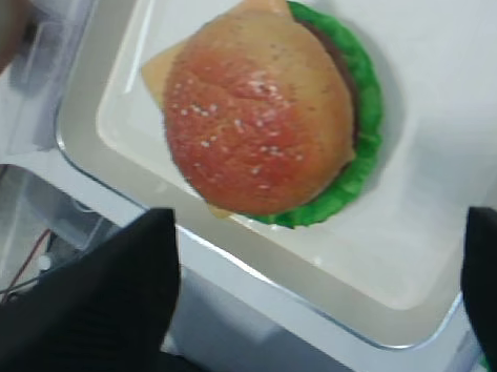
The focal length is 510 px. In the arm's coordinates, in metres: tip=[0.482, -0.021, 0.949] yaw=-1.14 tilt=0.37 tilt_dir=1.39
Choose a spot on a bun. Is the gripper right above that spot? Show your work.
Bun: at (259, 104)
Spot straight below the gripper: (411, 132)
Gap right in the image ≈ -0.052 m
Gap up in the image ≈ 0.022 m
Image right, in the arm's axes = (cos(yaw), sin(yaw)) = (cos(-1.14), sin(-1.14)) = (0.418, -0.909)
Image up, in the arm's axes = (-sin(yaw), cos(yaw)) = (0.909, 0.418)
Move = gap right × image right + gap up × image up = -0.052 × (0.418, -0.909) + 0.022 × (0.909, 0.418) = (-0.002, 0.056) m
Target = tip + move = (0.482, -0.021) + (-0.002, 0.056) = (0.480, 0.035) m
Length of the move = √((-0.002)² + 0.056²) = 0.056 m
Lined up (within 0.02 m)? 0.056 ≥ 0.02, so no
